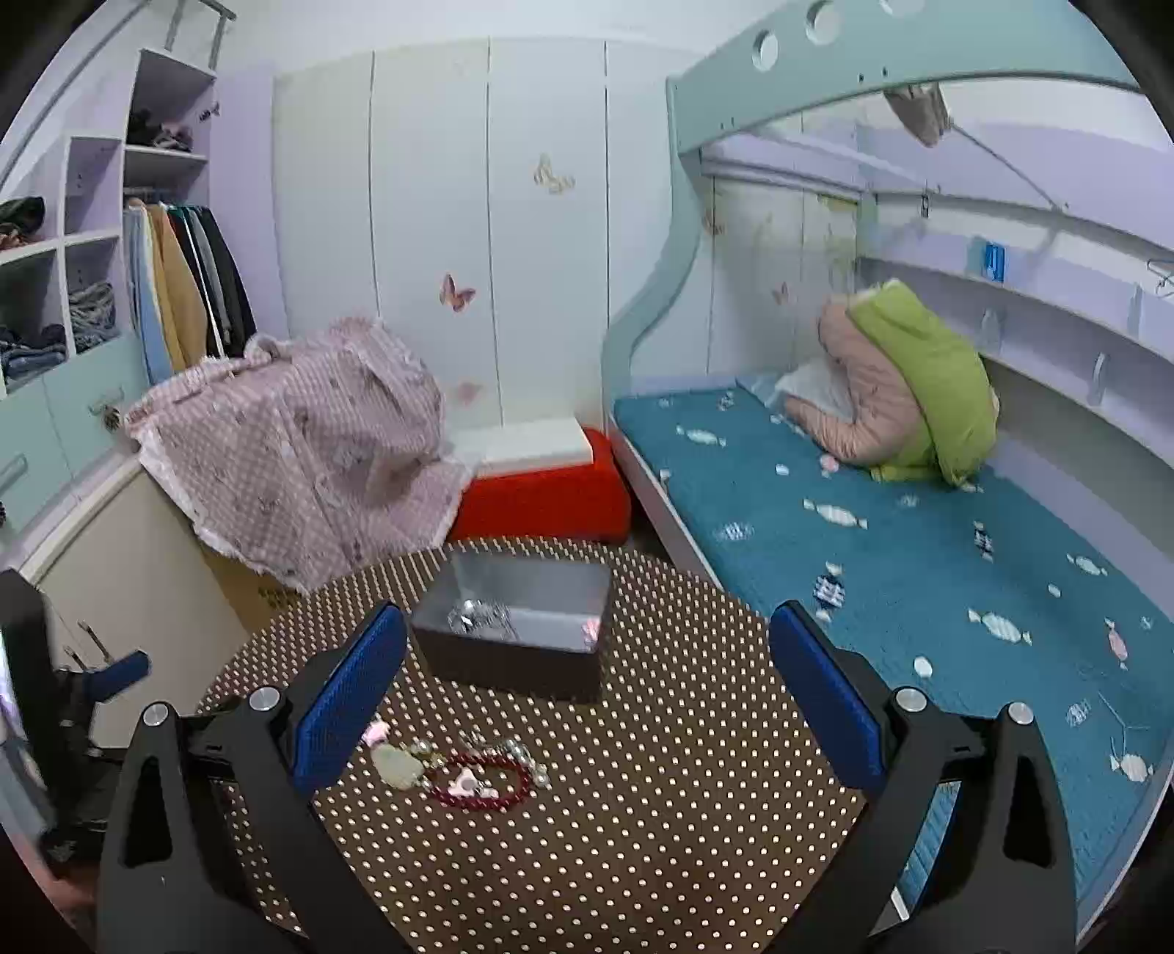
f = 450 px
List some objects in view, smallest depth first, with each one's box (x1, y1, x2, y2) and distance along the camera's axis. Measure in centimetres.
- dark red bead bracelet: [424, 753, 533, 811]; 25.1 cm
- silver jewelry: [459, 730, 551, 790]; 28.5 cm
- silver jewelry: [448, 599, 518, 641]; 31.1 cm
- gray open box: [410, 553, 613, 702]; 31.4 cm
- pink checkered cloth: [124, 318, 473, 593]; 80.0 cm
- red storage ottoman: [448, 428, 631, 544]; 144.8 cm

